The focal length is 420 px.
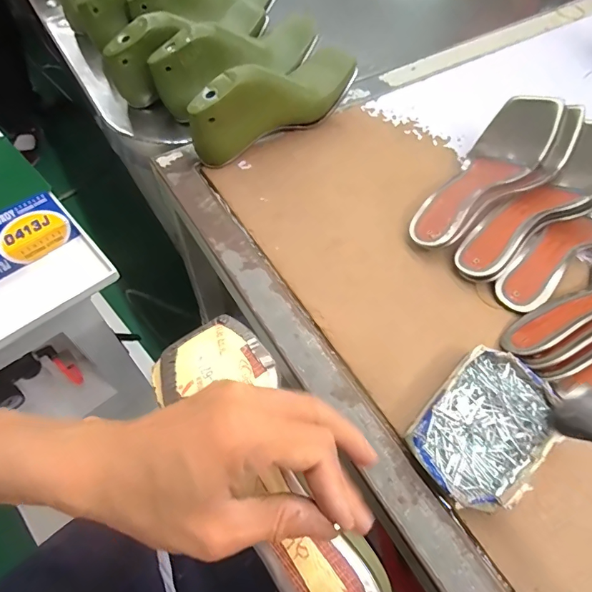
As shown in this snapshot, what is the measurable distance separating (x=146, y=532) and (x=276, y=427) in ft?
0.230

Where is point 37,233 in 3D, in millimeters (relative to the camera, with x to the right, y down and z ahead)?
(-317, -77, 517)

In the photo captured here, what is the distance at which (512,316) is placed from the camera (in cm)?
40.3

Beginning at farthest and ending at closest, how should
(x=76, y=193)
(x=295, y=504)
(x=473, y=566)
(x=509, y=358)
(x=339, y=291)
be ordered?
(x=76, y=193), (x=339, y=291), (x=509, y=358), (x=473, y=566), (x=295, y=504)

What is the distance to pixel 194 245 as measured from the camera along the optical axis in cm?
63.6

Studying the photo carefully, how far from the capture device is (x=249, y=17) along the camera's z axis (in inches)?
22.26

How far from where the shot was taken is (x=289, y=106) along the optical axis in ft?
1.559

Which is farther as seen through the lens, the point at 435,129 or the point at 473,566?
the point at 435,129

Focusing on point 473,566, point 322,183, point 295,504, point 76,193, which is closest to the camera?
point 295,504

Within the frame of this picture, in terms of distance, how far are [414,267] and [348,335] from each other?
0.344 feet

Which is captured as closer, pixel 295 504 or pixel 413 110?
pixel 295 504

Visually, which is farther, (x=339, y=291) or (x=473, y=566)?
(x=339, y=291)

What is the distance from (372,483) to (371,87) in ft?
1.701

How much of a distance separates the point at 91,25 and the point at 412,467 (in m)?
0.670

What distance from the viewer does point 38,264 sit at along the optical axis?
53.8 cm

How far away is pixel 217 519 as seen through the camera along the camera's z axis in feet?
0.597

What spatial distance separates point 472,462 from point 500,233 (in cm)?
23.0

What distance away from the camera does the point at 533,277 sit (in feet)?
1.365

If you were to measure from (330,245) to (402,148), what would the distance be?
19.5 centimetres

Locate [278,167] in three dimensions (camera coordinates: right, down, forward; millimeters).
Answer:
(-21, -152, 500)

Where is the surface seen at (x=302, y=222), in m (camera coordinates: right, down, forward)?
(0.006, -0.078, 0.452)

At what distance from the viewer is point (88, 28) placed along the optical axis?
23.46 inches

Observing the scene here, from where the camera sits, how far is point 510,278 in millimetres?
418
